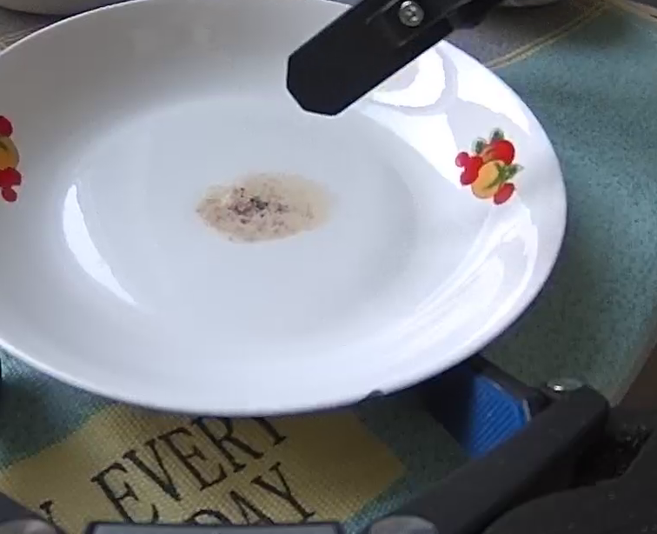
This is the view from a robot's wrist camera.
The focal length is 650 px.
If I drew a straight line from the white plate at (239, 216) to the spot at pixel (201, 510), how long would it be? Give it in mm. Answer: Roughly 90 millimeters.
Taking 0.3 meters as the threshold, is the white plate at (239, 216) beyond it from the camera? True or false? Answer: False.
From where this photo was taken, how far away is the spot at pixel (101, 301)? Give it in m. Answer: Roughly 0.158 meters.
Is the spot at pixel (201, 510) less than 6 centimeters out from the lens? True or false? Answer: False.
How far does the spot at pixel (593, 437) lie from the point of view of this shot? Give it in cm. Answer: Roughly 9.6 centimeters.
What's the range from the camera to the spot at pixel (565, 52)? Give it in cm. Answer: Roughly 31.7 centimeters.
